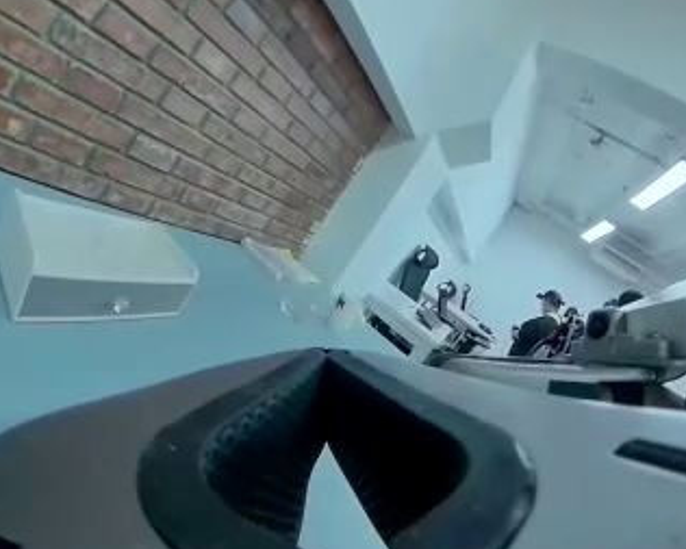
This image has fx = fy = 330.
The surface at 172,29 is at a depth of 0.434 m.
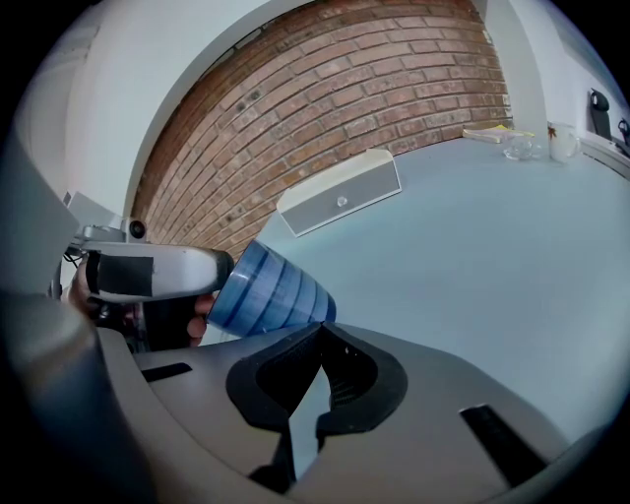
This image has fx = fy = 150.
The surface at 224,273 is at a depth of 0.073 m.
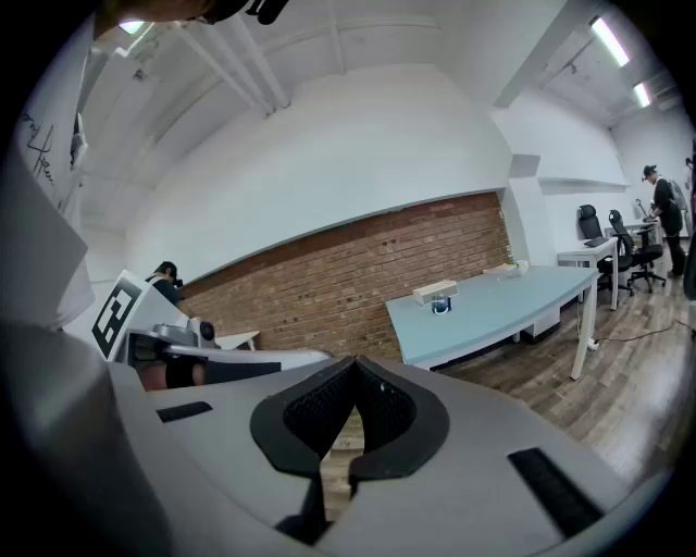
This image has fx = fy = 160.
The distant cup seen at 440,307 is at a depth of 0.717 m.
